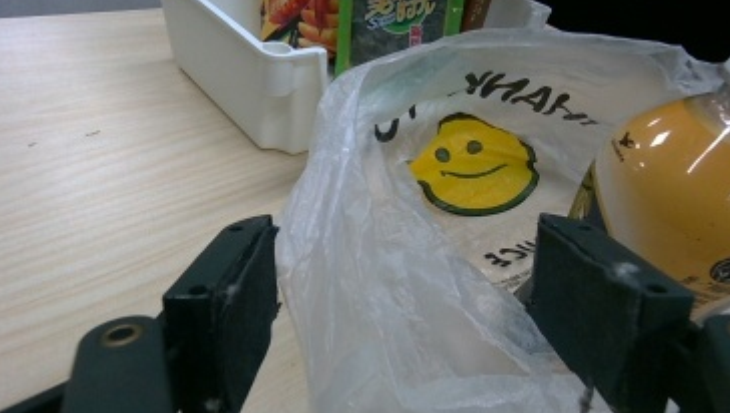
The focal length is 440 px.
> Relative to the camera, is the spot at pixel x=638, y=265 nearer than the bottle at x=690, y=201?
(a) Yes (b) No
a
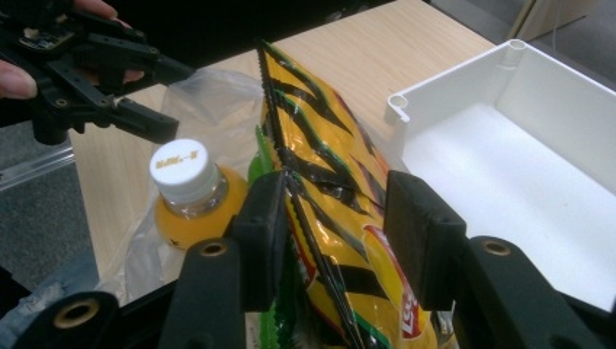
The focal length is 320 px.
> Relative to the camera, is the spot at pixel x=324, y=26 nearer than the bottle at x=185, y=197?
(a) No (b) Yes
a
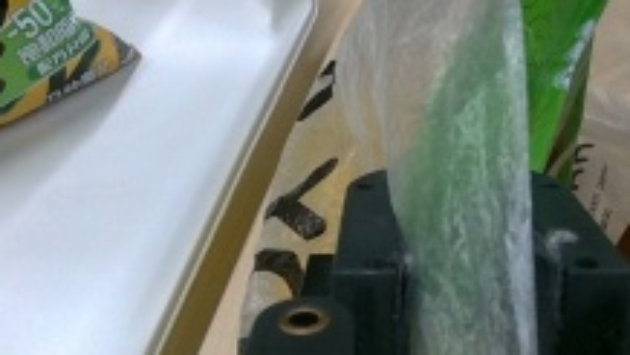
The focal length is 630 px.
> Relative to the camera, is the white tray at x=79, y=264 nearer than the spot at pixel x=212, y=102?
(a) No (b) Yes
b
